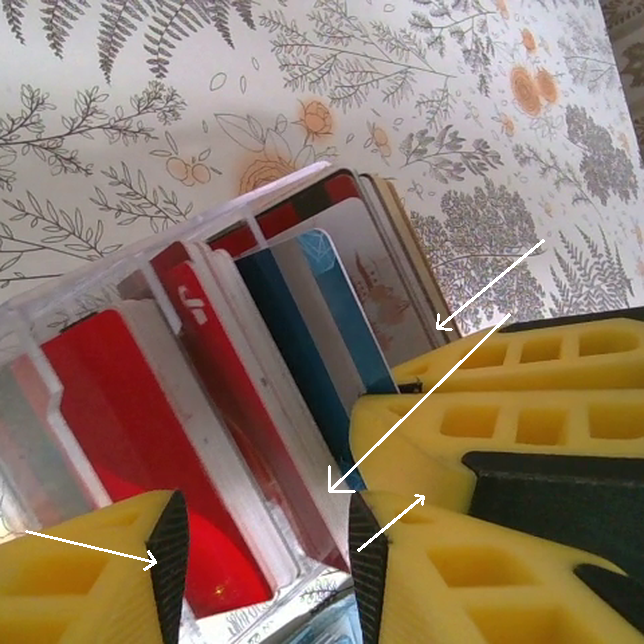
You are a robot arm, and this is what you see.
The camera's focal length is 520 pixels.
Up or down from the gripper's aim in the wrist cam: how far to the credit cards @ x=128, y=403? 0.2 inches up relative to the gripper axis.
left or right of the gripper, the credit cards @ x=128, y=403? Left, judging by the image.
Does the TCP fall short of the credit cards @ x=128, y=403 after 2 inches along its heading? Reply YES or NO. NO
